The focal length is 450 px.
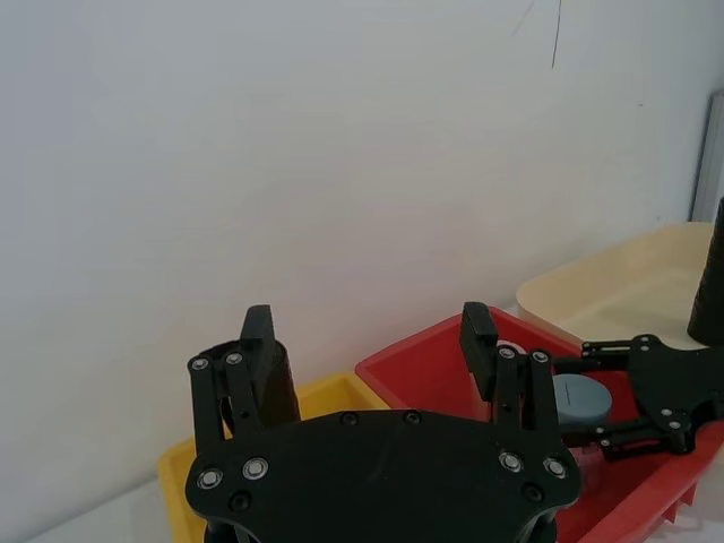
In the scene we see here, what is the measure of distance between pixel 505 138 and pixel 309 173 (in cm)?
25.4

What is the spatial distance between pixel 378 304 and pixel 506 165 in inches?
9.05

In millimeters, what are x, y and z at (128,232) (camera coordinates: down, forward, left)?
(-31, 339, 178)

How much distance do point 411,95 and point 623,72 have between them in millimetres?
361

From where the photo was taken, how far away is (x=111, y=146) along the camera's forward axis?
320 millimetres

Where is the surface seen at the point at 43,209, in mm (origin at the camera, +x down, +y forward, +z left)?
(-44, 307, 221)

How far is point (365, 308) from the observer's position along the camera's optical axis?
1.562 ft

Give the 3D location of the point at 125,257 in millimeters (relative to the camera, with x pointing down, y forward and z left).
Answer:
(-13, 343, 183)

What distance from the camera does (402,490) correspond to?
9.9cm

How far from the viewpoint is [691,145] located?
74.2cm

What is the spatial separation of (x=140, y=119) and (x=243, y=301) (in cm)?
16.9

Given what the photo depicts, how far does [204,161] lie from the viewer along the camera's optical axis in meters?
0.35

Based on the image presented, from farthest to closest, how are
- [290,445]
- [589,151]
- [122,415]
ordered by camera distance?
1. [589,151]
2. [122,415]
3. [290,445]

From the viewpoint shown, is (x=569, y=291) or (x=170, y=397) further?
(x=569, y=291)

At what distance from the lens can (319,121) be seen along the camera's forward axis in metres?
0.39

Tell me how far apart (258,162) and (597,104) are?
0.47m

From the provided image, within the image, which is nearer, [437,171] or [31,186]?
[31,186]

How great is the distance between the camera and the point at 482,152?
1.658 ft

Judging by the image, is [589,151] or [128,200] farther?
[589,151]

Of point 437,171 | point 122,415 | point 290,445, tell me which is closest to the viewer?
point 290,445

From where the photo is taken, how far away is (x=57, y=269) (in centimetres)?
32.5

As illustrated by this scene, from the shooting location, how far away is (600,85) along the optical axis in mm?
578

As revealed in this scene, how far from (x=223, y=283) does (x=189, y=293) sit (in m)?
0.03
